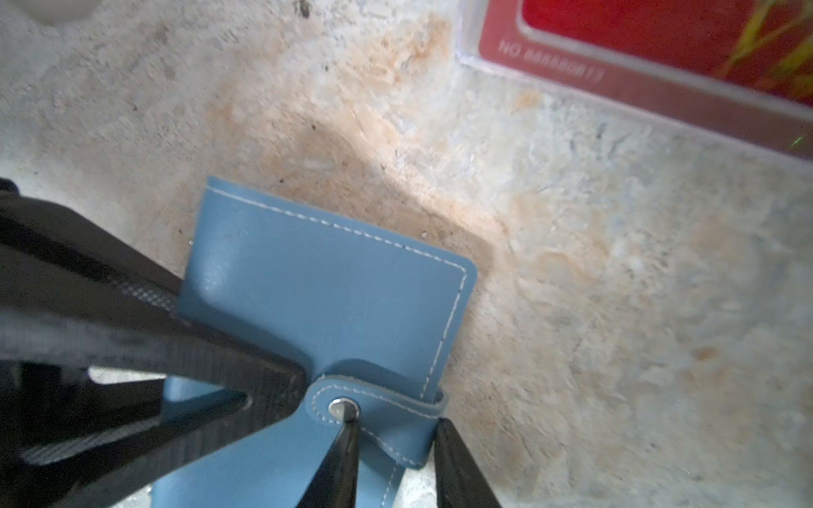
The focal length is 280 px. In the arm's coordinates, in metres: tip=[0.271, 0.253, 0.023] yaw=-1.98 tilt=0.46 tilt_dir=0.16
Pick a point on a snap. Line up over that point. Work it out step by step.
Snap: pixel (339, 409)
Spot straight below the gripper: (388, 437)
Offset right in the picture ~ -0.012 m
Offset up in the picture ~ 0.013 m
Picture right, in the arm's axes = (cos(yaw), sin(yaw)) = (cos(-1.98), sin(-1.98)) = (-0.398, -0.917)
Picture up, in the arm's axes = (-sin(yaw), cos(yaw)) = (0.917, -0.398)
Move = offset right * picture right + offset up * picture up = -0.012 * (-0.398, -0.917) + 0.013 * (0.917, -0.398) = (0.017, 0.006) m
Goal = tip + move = (0.271, 0.253) + (0.017, 0.006) = (0.288, 0.259) m
Length of the move = sqrt(0.017**2 + 0.006**2) = 0.018 m
Already lined up (within 0.02 m)? 0.018 < 0.02, so yes
